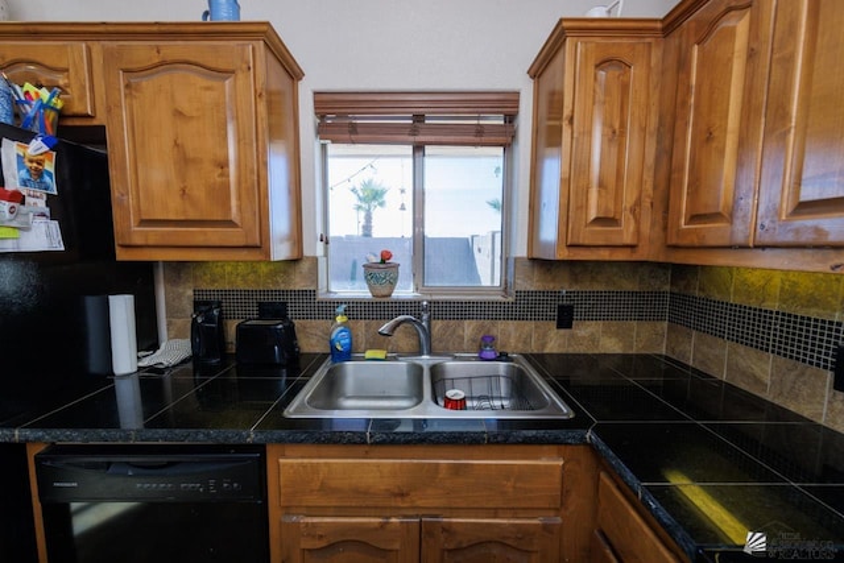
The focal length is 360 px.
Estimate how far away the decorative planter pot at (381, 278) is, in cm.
166.0
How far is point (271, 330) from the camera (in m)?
1.490
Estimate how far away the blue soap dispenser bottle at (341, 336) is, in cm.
155.3
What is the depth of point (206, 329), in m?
1.496
